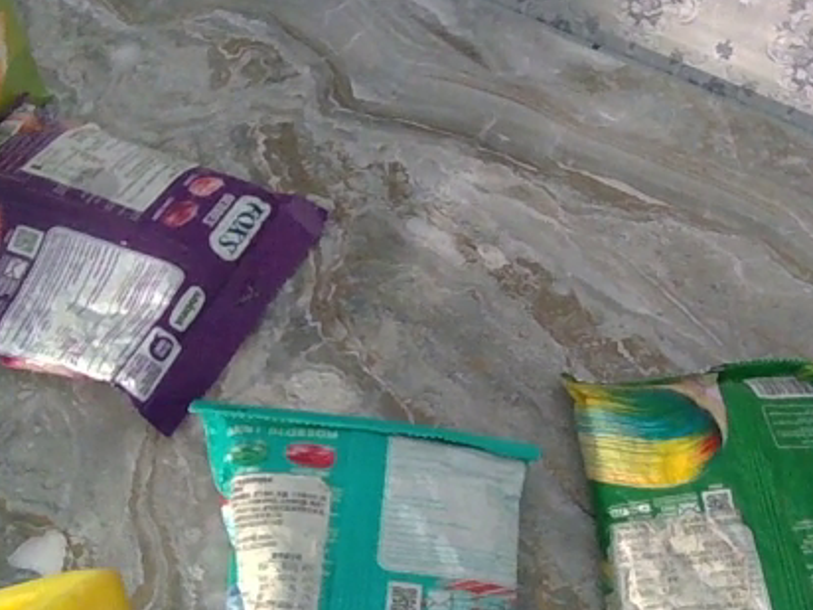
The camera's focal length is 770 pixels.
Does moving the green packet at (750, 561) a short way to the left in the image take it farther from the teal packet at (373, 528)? No.
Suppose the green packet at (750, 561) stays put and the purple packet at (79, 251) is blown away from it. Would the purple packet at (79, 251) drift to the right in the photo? No.
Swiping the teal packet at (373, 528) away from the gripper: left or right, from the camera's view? Left.
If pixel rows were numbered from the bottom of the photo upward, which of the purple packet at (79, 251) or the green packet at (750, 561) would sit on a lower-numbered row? The green packet.
